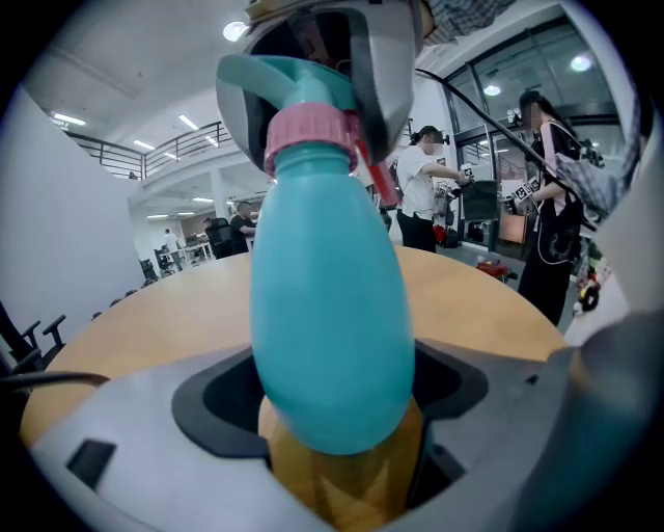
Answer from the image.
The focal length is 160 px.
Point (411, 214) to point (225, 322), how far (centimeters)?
119.4 cm
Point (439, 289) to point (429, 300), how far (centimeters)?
4.1 cm
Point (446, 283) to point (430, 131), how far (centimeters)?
122.6 cm
